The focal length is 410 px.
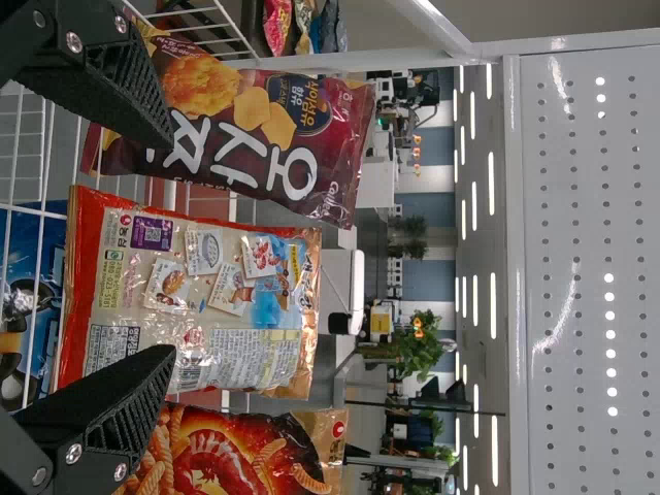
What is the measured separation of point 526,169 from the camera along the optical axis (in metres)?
0.365

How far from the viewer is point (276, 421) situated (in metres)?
0.352

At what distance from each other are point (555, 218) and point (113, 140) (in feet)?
1.269

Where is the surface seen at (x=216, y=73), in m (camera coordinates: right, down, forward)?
(-0.103, -0.149, 0.350)

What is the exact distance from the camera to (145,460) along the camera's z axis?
0.325 meters

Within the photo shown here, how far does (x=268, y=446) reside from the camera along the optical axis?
33.7 cm

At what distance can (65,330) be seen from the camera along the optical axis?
0.985ft

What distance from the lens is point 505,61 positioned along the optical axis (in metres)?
0.380

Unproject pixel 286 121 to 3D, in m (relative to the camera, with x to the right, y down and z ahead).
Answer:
(-0.044, -0.114, 0.371)

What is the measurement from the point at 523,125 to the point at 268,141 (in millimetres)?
233

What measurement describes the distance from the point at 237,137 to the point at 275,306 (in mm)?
154

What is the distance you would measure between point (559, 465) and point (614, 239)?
193 mm

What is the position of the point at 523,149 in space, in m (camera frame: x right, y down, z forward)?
(0.171, -0.088, 0.367)

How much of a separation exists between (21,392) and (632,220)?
55.5 centimetres

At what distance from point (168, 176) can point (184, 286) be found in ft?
0.326

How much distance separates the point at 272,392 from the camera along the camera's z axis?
38.5cm

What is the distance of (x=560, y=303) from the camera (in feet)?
1.136

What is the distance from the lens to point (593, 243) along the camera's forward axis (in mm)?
348
